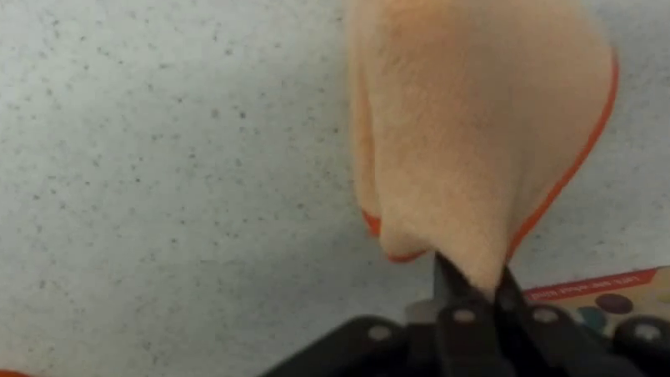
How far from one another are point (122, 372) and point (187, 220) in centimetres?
8.4

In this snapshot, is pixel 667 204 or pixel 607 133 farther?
pixel 667 204

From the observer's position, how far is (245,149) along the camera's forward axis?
0.766 feet

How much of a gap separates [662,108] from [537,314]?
0.172 metres

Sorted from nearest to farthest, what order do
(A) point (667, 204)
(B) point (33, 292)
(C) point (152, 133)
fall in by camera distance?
(C) point (152, 133) → (B) point (33, 292) → (A) point (667, 204)

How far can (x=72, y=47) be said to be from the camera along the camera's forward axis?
207mm

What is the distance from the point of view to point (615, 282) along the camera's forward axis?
0.291m

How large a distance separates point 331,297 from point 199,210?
7.2cm

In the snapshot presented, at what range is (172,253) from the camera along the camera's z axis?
24.9 centimetres

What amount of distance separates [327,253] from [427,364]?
144 millimetres

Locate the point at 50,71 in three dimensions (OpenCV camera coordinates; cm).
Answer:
(-9.5, -3.9, 20.9)

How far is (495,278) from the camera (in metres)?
0.144

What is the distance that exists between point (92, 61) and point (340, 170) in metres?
0.097

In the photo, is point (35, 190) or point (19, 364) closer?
point (35, 190)

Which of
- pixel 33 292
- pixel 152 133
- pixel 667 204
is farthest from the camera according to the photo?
pixel 667 204

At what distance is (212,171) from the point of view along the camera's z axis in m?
0.236

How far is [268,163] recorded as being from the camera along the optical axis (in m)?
0.238

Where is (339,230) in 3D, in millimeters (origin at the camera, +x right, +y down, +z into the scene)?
(2, 18, 257)

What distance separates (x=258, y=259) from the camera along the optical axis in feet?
0.844

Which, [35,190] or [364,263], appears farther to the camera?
[364,263]

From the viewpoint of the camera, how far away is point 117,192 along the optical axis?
0.765 feet

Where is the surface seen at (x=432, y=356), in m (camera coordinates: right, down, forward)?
(0.019, 0.034, 0.120)

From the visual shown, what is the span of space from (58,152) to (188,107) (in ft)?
0.161
